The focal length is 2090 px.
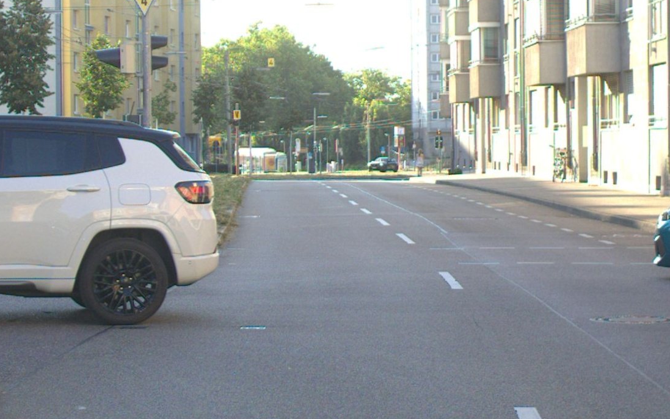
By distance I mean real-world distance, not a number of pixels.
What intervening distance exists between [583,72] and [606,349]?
160 ft

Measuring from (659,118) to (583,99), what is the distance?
12181 millimetres

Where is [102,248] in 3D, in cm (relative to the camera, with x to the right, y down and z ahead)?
(-183, 31, 1646)

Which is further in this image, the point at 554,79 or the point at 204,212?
the point at 554,79

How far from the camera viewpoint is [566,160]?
68.1 metres

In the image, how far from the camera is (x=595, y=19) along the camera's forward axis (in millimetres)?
54837

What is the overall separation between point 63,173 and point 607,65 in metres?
38.4

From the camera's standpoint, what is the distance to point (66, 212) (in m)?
16.4

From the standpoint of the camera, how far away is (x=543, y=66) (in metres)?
66.0

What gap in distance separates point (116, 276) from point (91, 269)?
21cm

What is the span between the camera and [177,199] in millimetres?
16596

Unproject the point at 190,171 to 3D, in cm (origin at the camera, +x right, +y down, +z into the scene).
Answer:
(-115, -30, 1672)

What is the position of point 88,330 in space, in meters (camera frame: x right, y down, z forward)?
(-1.92, 0.94, 16.30)

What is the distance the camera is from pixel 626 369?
13.8 metres

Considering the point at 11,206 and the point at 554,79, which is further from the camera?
the point at 554,79

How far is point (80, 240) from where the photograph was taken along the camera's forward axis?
16423 mm

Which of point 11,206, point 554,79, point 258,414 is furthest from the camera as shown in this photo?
point 554,79

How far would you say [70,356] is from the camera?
14.2 metres

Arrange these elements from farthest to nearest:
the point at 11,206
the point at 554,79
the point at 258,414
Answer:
the point at 554,79 → the point at 11,206 → the point at 258,414

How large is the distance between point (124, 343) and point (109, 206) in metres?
1.72

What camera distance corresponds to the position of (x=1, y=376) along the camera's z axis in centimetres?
1232

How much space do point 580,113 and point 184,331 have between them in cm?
5024
